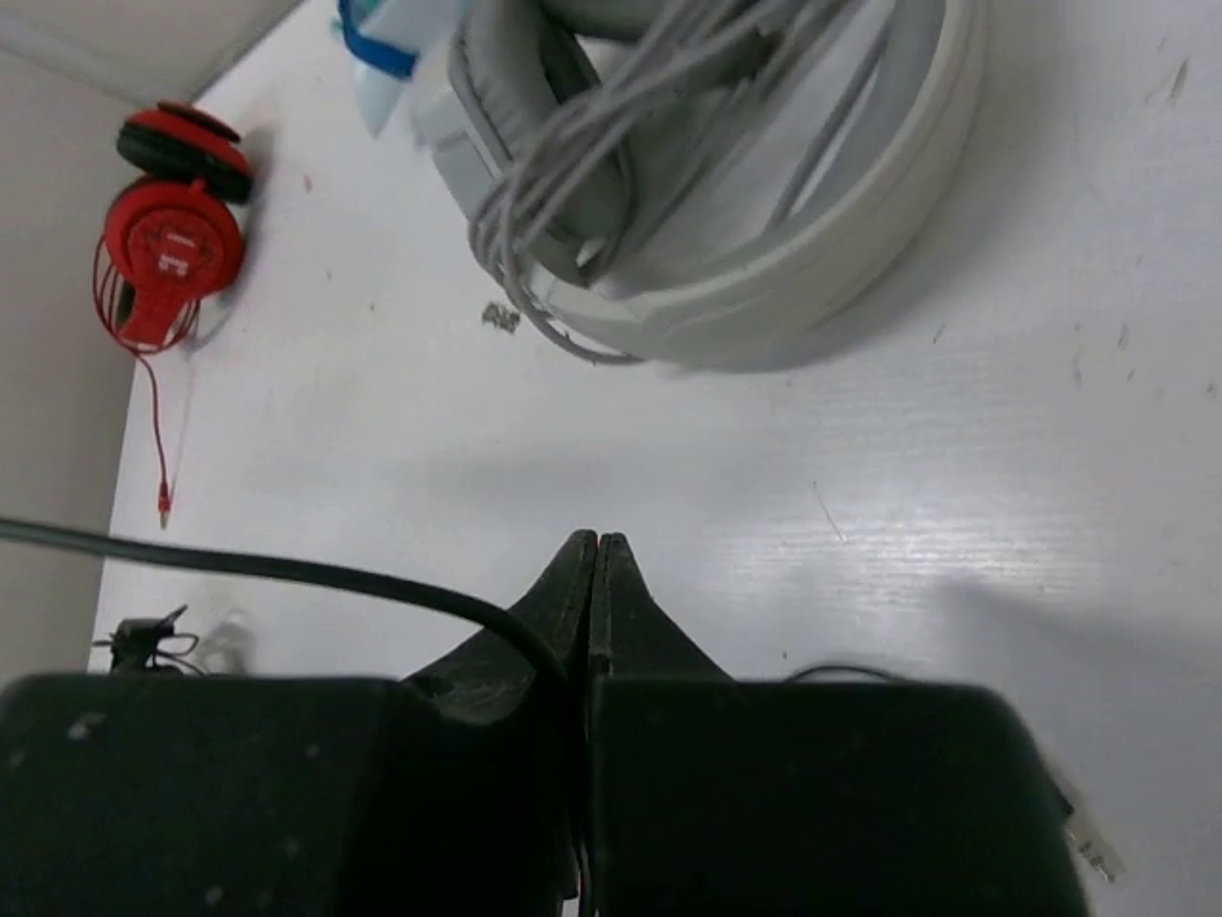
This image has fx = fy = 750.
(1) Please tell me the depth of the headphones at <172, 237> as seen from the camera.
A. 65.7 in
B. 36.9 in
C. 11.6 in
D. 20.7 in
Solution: D
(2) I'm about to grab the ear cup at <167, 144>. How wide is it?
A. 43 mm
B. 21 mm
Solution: A
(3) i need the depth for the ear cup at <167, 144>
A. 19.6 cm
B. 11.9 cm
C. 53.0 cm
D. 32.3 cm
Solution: C
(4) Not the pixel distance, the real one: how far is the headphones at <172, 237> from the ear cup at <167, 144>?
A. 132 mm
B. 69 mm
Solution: B
